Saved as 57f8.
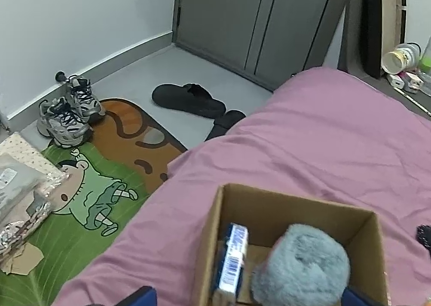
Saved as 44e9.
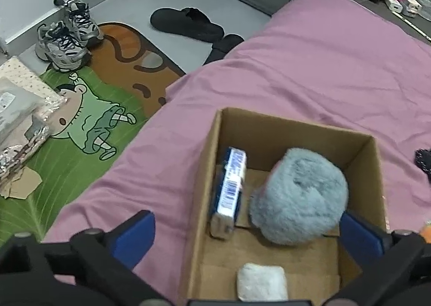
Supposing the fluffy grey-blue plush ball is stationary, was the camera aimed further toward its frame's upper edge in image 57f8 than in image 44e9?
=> yes
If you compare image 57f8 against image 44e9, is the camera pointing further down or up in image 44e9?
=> down
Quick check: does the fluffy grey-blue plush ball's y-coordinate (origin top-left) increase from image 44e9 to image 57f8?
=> yes
